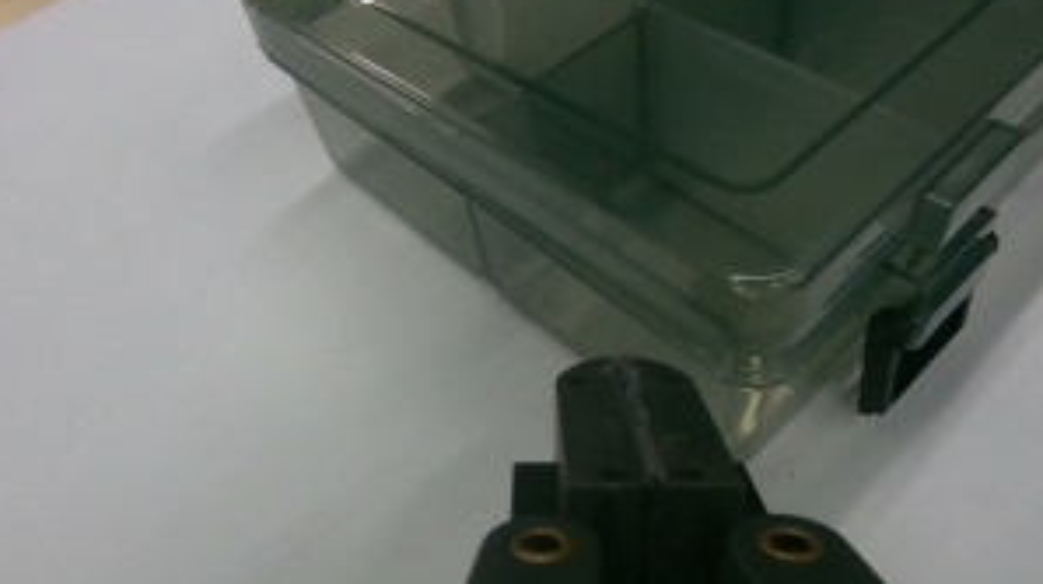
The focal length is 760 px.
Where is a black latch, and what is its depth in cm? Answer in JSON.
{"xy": [908, 330], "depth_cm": 11.4}
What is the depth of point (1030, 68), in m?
0.113
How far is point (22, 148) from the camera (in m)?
0.211
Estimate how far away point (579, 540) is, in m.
0.070
